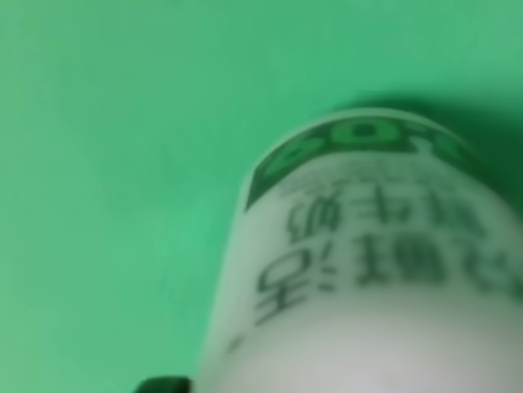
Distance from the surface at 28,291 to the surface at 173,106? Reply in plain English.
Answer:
The surface at 173,106 and the surface at 28,291 sit about 57 mm from each other.
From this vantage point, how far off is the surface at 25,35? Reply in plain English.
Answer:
From the lens, the surface at 25,35 is about 221 mm away.
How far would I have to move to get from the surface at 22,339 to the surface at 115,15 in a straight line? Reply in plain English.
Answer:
Measured in 3D, the distance from the surface at 22,339 to the surface at 115,15 is 81 mm.
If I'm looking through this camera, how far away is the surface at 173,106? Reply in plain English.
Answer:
From the viewpoint of this photo, the surface at 173,106 is 222 mm away.
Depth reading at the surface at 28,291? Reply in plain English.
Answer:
Along the camera's viewing axis, the surface at 28,291 is 240 mm out.
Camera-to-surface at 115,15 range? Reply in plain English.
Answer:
The surface at 115,15 is at a depth of 217 mm.
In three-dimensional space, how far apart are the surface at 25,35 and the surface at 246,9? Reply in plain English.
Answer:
The actual distance between the surface at 25,35 and the surface at 246,9 is close to 48 mm.
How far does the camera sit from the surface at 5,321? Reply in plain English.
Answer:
From the look of it, the surface at 5,321 is 243 mm from the camera.
